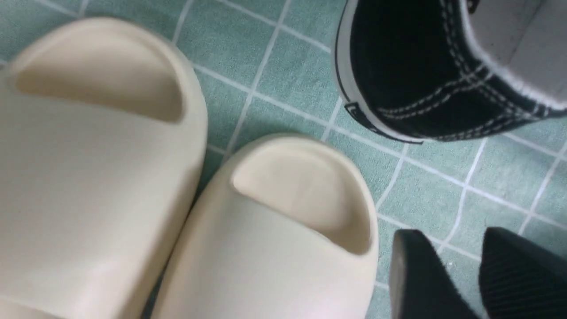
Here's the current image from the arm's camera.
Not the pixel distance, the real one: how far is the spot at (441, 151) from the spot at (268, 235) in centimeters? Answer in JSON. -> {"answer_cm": 12.7}
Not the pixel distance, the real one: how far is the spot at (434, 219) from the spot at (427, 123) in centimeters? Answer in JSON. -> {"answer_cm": 14.5}
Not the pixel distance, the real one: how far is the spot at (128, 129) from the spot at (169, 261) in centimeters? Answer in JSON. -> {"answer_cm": 6.8}
